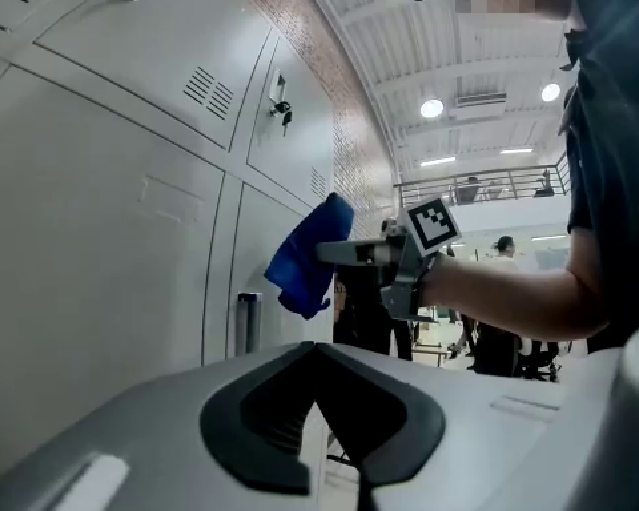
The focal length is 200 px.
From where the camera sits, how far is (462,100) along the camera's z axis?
11.028 feet

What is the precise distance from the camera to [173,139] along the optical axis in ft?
0.542

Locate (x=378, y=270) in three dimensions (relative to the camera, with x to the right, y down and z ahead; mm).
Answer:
(79, 21, 263)

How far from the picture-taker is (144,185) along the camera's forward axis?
143mm

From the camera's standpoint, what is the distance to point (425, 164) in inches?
185.85

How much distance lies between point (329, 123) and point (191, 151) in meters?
0.513

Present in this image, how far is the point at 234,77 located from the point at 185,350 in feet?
1.251

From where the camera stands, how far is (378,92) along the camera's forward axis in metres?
3.542

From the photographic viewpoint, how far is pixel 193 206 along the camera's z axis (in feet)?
0.624

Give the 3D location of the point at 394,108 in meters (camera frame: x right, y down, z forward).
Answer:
(1.731, -3.321, 3.781)

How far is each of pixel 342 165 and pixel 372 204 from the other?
1000 mm

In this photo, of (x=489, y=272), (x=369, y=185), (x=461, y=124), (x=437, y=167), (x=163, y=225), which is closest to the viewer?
(x=163, y=225)

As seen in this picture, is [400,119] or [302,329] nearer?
[302,329]

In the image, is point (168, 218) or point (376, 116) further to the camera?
point (376, 116)

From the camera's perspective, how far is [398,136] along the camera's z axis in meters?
4.286

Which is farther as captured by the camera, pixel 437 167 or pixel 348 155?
pixel 437 167

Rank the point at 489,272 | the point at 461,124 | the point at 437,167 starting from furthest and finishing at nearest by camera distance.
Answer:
the point at 437,167 → the point at 461,124 → the point at 489,272

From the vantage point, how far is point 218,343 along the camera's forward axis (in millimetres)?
205

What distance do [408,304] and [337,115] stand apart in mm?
2354

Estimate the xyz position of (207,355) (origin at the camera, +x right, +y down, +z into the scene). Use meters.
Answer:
(-0.121, 0.111, 0.189)

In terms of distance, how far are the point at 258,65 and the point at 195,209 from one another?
1.065 ft

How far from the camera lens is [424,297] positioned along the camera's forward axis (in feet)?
0.822

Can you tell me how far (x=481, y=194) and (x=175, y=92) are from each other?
19.592ft
